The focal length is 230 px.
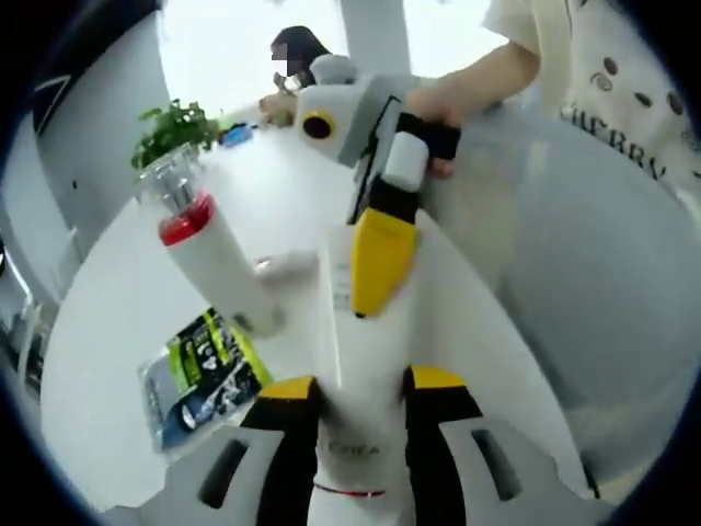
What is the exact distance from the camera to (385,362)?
0.340ft

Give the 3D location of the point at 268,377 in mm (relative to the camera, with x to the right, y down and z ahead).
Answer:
(-71, 94, 166)

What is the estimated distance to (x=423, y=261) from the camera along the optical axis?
0.775 feet

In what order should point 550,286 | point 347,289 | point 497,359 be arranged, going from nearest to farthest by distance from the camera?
point 347,289 → point 497,359 → point 550,286

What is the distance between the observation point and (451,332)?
17.7 cm

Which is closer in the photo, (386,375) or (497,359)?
(386,375)

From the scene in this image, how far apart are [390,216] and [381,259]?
0.021 metres

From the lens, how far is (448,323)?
0.183 m

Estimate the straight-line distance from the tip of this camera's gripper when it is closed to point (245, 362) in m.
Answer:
0.112

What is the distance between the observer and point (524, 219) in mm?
215

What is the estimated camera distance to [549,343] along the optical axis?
18.5 cm

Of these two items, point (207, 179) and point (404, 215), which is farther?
point (207, 179)

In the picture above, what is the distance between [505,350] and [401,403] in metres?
0.116

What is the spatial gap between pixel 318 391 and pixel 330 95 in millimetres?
184

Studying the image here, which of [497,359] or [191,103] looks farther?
[191,103]

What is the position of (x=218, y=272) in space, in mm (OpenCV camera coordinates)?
(-90, 6, 135)

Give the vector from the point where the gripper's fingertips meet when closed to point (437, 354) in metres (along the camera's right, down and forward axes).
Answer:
(0.067, 0.021, 0.041)

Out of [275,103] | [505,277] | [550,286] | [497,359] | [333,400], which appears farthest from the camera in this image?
[275,103]

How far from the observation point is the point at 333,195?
35.5 centimetres

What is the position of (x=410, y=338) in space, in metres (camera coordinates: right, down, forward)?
(0.028, 0.038, 0.112)

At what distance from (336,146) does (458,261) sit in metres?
0.164

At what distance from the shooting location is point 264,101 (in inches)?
40.69

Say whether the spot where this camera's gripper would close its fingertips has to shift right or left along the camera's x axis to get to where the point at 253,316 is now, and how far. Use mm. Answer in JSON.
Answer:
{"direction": "left", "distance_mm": 80}

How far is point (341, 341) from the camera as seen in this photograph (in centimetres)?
10.6

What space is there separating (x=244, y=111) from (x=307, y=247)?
2.269 metres

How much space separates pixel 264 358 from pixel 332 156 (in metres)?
0.182

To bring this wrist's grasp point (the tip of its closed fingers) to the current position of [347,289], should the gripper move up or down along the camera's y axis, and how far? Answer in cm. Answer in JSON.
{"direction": "up", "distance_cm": 3.7}
